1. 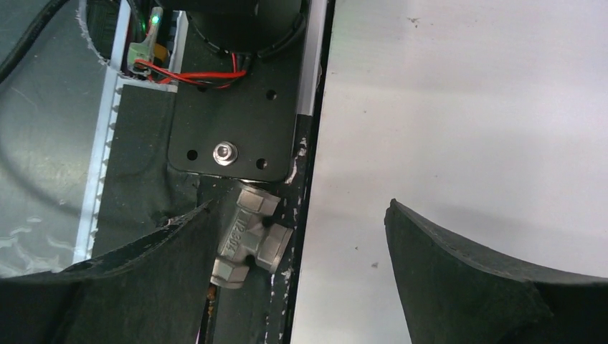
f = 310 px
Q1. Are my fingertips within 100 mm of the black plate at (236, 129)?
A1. Yes

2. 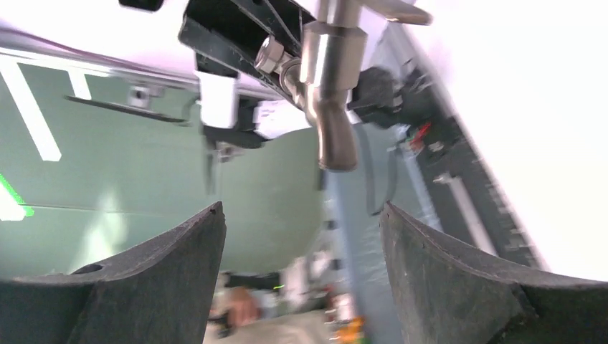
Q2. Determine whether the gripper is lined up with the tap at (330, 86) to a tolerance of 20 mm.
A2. No

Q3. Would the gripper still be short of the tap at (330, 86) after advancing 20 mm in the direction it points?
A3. Yes

